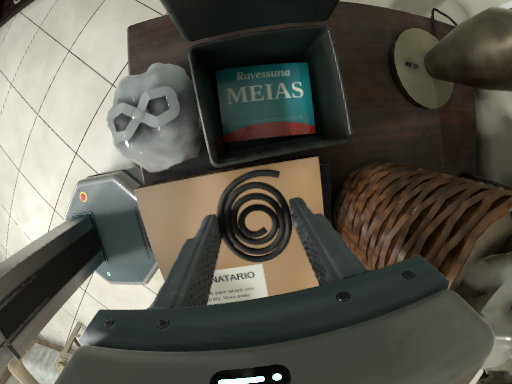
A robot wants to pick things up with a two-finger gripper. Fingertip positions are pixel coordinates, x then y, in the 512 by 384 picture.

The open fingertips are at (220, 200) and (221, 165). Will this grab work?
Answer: No

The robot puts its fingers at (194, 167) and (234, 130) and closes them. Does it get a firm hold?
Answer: Yes

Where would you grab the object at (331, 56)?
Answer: [[295, 128], [297, 163]]

